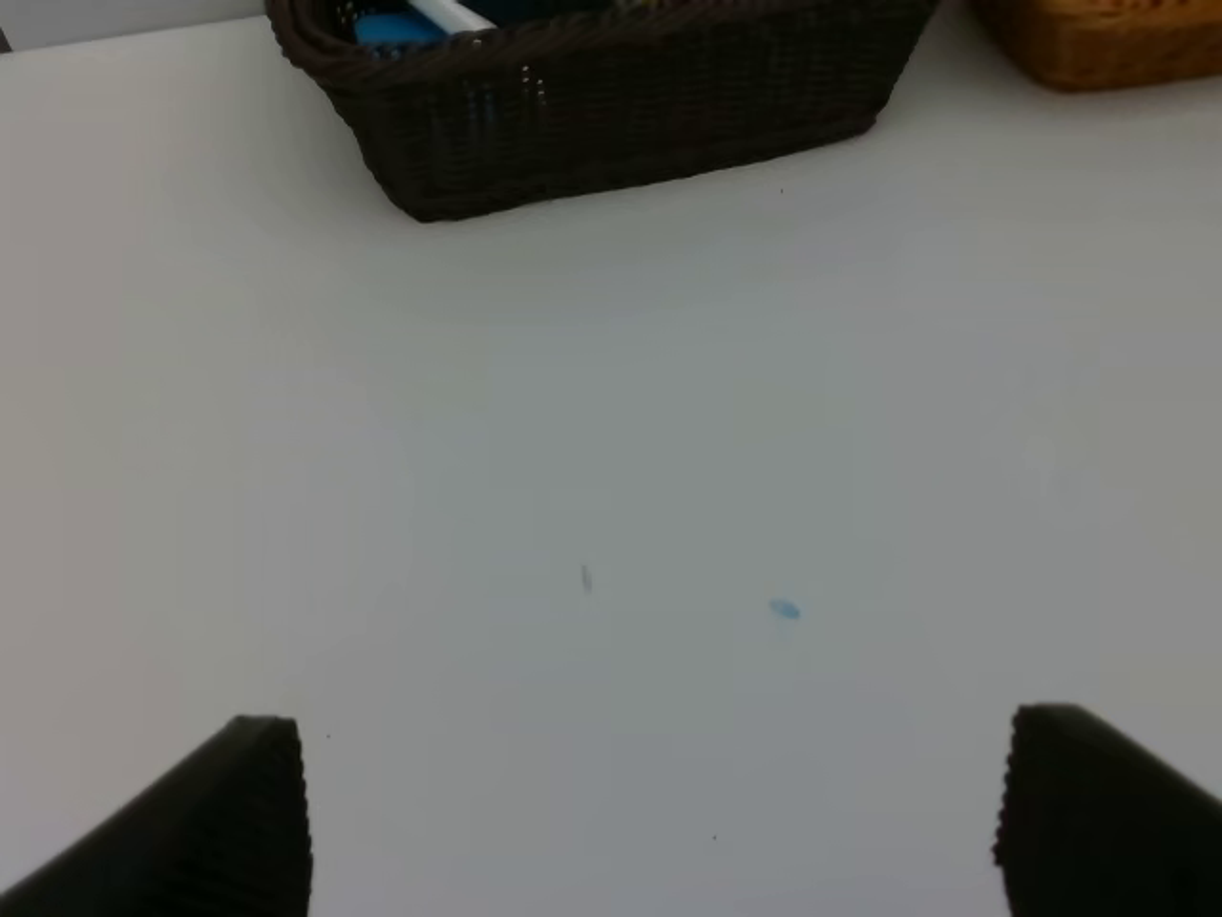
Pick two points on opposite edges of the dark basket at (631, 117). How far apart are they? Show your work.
Real size: about 24.5 cm
Opposite edges: (337, 111), (879, 111)
Size in pixels = 879 - 337 = 542 px
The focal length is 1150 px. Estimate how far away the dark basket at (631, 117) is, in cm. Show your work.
Depth = focal length * real size / size in pixels = 1150 * 24.5 / 542 = 52.0 cm
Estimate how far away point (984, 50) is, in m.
0.62
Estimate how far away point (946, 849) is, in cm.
35.7
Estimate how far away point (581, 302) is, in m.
0.50
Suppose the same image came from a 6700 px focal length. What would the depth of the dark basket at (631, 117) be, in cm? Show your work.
Depth = focal length * real size / size in pixels = 6700 * 24.5 / 542 = 302.9 cm
